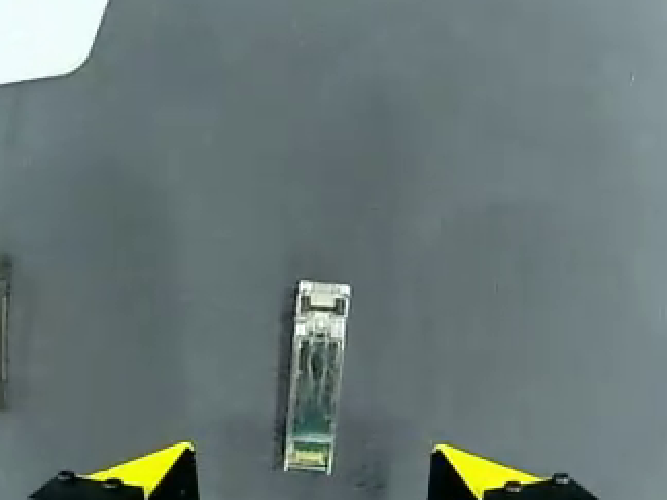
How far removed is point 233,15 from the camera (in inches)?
5.58

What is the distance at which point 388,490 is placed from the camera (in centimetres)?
12.2

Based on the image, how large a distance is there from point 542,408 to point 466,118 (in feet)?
0.340

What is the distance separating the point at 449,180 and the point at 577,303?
63mm

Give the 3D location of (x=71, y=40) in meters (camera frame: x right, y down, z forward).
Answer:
(-0.101, -0.085, 0.133)

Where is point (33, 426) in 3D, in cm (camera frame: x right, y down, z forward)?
(-10.6, 6.0, 11.6)

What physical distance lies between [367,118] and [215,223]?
6.0cm

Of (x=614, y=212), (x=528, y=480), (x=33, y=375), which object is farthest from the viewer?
(x=614, y=212)

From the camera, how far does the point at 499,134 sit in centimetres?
14.2

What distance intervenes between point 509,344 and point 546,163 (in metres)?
0.066

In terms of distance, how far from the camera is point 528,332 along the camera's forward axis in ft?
0.436

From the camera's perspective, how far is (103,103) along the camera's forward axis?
0.134m

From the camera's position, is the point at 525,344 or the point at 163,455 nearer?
the point at 163,455

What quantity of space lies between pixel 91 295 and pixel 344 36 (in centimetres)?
12.4

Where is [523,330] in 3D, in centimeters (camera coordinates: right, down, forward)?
(6.4, 2.6, 13.3)

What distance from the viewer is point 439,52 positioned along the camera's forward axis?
0.476ft

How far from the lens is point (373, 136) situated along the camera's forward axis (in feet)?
0.454

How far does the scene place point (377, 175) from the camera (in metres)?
0.136

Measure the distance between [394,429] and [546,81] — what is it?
0.463ft

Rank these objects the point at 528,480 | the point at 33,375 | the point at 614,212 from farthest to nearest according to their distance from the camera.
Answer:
the point at 614,212, the point at 33,375, the point at 528,480

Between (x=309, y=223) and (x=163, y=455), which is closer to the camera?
(x=163, y=455)

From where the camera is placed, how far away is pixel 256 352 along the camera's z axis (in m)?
0.126
